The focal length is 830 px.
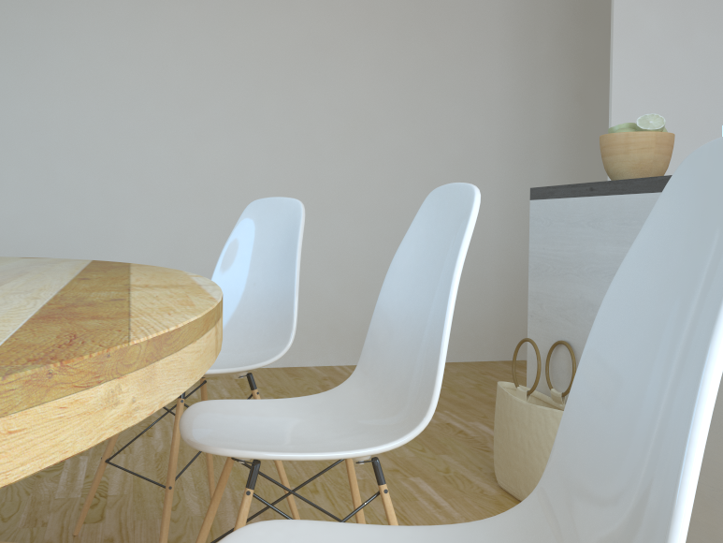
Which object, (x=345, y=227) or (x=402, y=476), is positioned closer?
(x=402, y=476)

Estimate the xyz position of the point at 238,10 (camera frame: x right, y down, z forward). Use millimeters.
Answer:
(-690, -1468, 4610)

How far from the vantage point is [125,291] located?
3.70 ft

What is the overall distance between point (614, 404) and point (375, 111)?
13.6 feet

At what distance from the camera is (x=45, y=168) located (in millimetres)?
4378

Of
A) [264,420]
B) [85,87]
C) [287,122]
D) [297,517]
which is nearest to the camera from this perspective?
[264,420]

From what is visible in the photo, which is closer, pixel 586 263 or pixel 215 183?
pixel 586 263

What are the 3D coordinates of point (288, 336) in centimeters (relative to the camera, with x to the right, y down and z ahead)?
(-19, 17, 214)

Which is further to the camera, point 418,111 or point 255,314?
point 418,111

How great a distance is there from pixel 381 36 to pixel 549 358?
2.84 metres

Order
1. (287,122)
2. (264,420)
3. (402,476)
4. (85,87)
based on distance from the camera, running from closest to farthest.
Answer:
(264,420)
(402,476)
(85,87)
(287,122)

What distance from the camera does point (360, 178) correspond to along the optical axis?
4.86 m

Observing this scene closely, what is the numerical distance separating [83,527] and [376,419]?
1125 millimetres

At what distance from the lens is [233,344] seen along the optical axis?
7.58 feet

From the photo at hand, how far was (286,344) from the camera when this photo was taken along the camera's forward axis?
212 cm

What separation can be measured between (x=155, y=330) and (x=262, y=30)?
4.20 m

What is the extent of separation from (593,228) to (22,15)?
11.1 feet

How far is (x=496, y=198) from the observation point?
5.10 meters

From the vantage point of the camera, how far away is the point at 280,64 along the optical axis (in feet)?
15.4

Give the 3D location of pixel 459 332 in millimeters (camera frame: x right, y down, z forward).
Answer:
(596, 372, 5081)

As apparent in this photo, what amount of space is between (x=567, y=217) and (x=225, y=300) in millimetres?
1037

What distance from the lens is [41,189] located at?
14.4 ft

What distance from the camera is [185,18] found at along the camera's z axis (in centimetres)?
454
